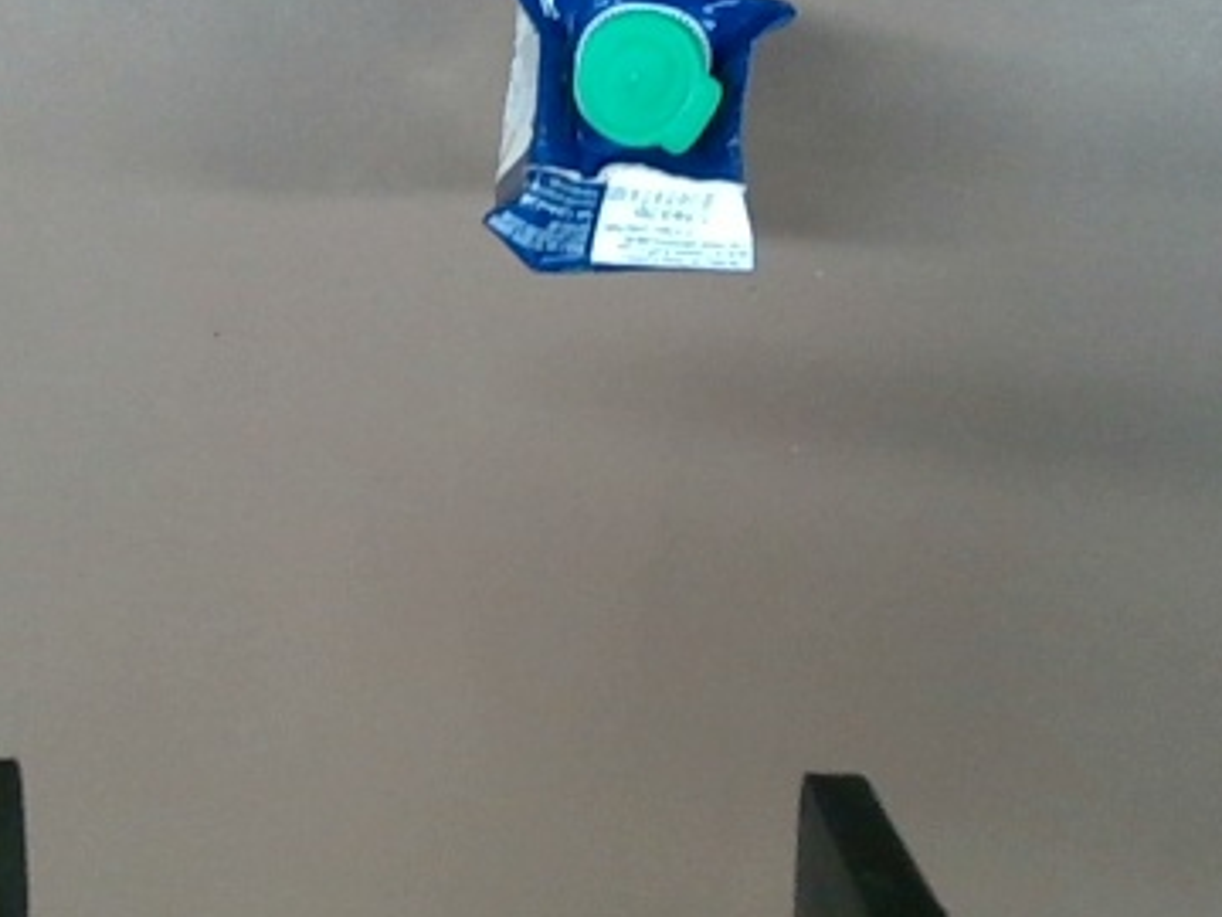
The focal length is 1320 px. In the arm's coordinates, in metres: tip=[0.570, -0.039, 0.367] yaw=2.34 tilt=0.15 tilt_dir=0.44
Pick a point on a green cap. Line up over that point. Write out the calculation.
Green cap: at (646, 93)
Where the gripper would land: (513, 292)
Error right in the image ≈ 0.040 m
Error up in the image ≈ 0.086 m
Image right, in the arm's axes = (cos(yaw), sin(yaw)) = (cos(2.34), sin(2.34)) = (-0.696, 0.718)
Image up, in the arm's axes = (-sin(yaw), cos(yaw)) = (-0.718, -0.696)
Move = error right × image right + error up × image up = 0.040 × (-0.696, 0.718) + 0.086 × (-0.718, -0.696) = (-0.090, -0.031) m
Goal = tip + move = (0.570, -0.039) + (-0.090, -0.031) = (0.480, -0.070) m
Distance to move = √((-0.090)² + (-0.031)²) = 0.095 m
Lined up before the move (within 0.02 m)? 0.095 ≥ 0.02, so no
